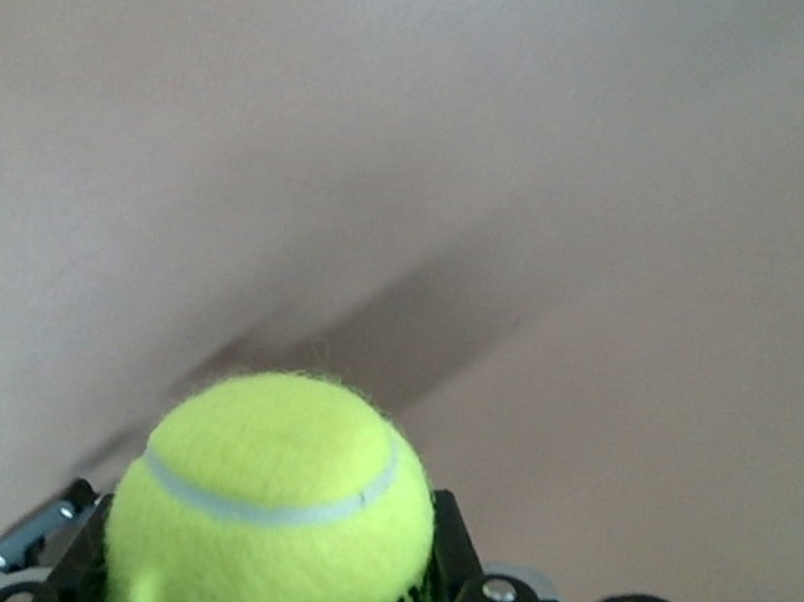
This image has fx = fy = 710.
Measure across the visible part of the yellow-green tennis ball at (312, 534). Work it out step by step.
Real span ≈ 5.9 cm
Edge pixels: (107, 534), (431, 534)
Span in the image = 431 - 107 = 324 px
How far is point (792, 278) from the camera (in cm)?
45.4
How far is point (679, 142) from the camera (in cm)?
43.3
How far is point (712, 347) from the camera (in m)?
0.470
